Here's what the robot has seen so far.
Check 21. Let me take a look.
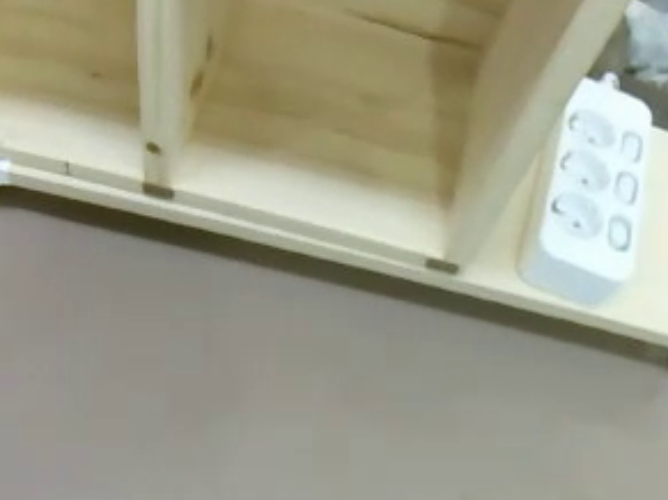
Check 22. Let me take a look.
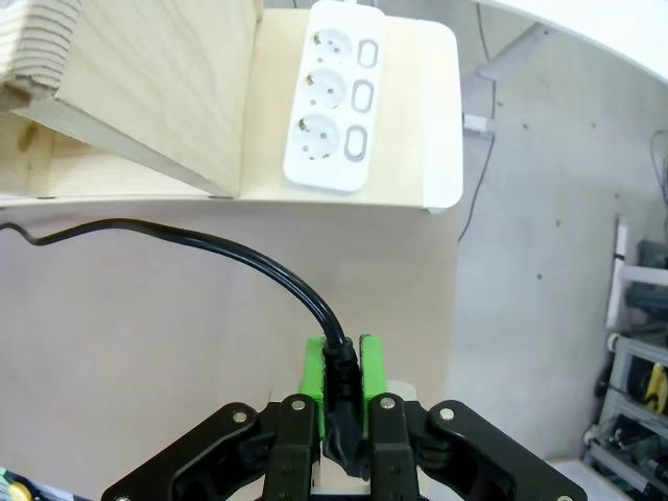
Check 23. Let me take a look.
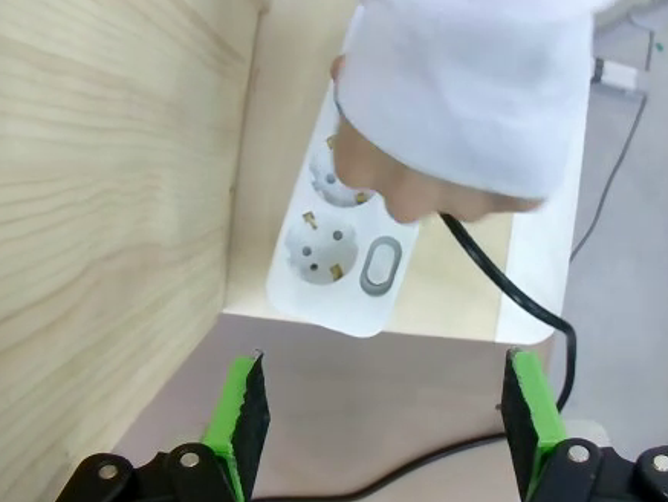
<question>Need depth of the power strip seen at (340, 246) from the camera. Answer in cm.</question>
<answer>~28.9 cm</answer>
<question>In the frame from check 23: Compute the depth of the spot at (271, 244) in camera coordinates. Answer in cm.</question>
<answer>~33.0 cm</answer>
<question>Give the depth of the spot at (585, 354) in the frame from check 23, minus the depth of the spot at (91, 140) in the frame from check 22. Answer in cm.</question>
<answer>122.6 cm</answer>
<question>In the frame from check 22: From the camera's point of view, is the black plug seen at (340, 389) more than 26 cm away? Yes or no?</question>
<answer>no</answer>
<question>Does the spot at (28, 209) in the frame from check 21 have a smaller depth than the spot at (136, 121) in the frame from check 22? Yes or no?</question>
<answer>no</answer>
